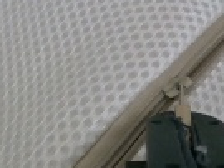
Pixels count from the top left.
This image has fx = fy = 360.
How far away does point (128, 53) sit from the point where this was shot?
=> approximately 14.2 centimetres
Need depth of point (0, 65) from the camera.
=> approximately 17.6 centimetres
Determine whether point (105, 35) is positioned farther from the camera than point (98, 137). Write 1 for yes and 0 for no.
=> 1
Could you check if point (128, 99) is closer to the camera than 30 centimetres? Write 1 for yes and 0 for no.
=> 1
